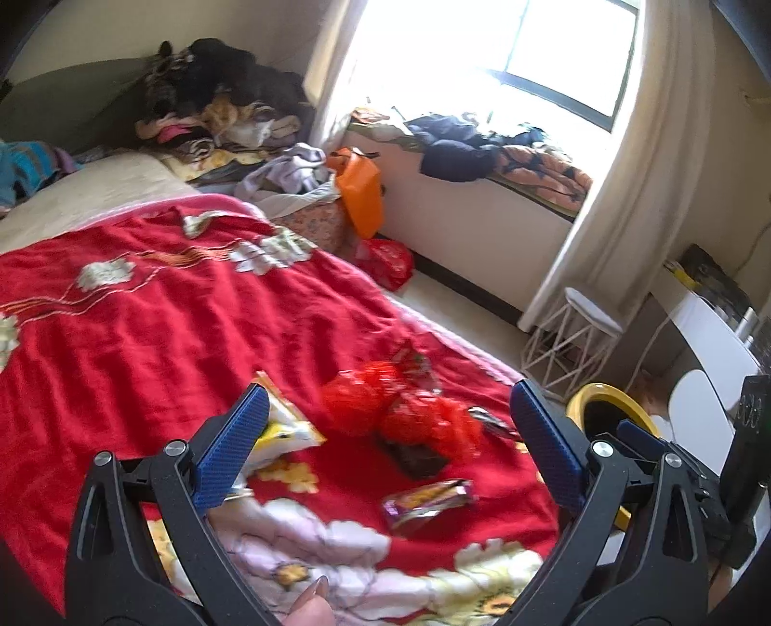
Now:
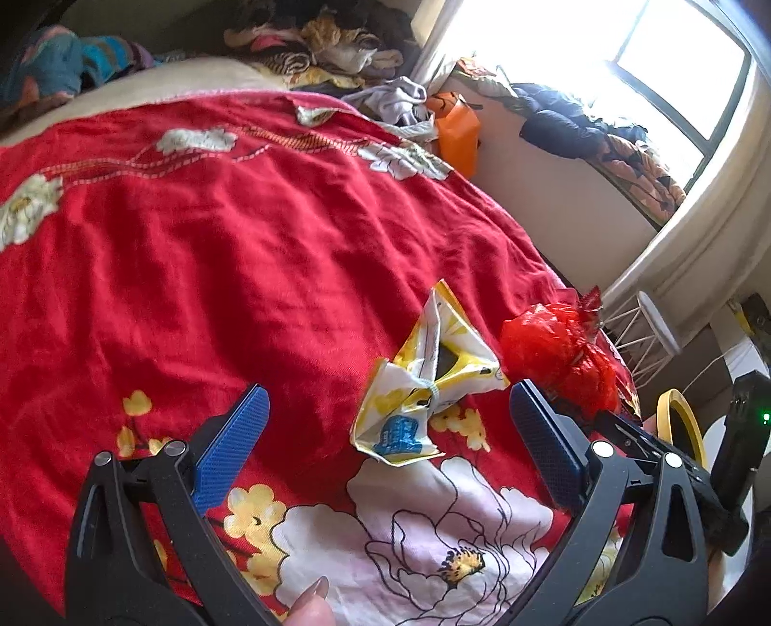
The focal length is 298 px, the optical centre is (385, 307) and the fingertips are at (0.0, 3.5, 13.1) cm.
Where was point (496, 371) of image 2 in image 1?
[297, 434]
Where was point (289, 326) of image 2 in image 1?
[163, 421]
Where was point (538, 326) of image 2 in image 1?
[335, 391]
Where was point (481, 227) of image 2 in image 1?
[322, 304]
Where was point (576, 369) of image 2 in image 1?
[388, 417]
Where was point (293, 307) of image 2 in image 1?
[167, 408]
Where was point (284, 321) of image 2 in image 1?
[160, 419]
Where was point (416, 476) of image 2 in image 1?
[247, 510]
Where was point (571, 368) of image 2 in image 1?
[386, 416]
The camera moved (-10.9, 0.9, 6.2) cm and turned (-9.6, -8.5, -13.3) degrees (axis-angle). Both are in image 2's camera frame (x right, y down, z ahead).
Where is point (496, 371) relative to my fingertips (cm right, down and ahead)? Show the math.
Same point in image 1: (297, 434)
Lens distortion: too large to triangulate
Depth ≈ 14.9 cm
Right of the camera ≈ 6.0 cm
Down from the camera ≈ 3.4 cm
From the fingertips = (right, down, depth) - fingertips = (6.0, 3.4, 14.9) - (0.0, 3.5, 13.1) = (6.0, -0.1, 1.8) cm
If I closed now, would that point be between the fingertips? no
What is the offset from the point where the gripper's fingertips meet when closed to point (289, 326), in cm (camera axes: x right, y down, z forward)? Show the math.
Same point in image 1: (163, 421)
Lens distortion: too large to triangulate
Depth ≈ 14.3 cm
Right of the camera ≈ -4.8 cm
Down from the camera ≈ 1.0 cm
From the fingertips = (right, down, depth) - fingertips = (-4.8, 1.0, 14.3) - (0.0, 3.5, 13.1) = (-4.8, -2.5, 1.2) cm
If I closed now, would that point be between the fingertips? no
